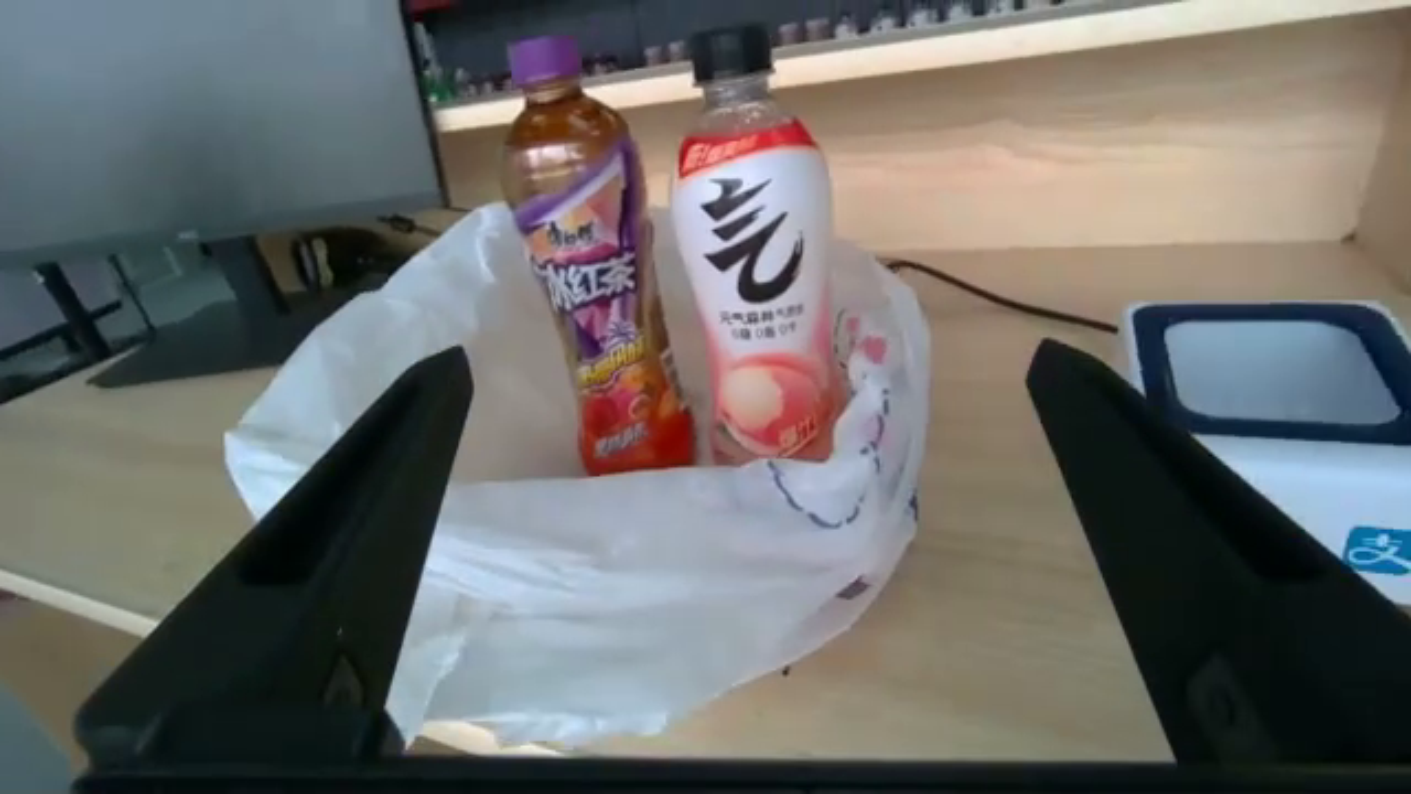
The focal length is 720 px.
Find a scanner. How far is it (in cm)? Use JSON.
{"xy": [1277, 409], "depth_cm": 26.9}
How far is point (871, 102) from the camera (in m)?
0.583
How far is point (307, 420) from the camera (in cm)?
30.6
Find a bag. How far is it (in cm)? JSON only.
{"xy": [640, 596], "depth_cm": 22.8}
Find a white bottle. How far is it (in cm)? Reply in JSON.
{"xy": [759, 263], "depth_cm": 28.4}
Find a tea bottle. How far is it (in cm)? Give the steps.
Position in the image: (589, 287)
Endpoints: (532, 267), (650, 243)
Size in pixels = sqrt((650 - 532)^2 + (267 - 243)^2) = 120 px
Real size ≈ 5.6 cm
Distance from the camera = focal length * real size / size in pixels = 720 * 5.6 / 120 = 33.6 cm
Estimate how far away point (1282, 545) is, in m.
0.079
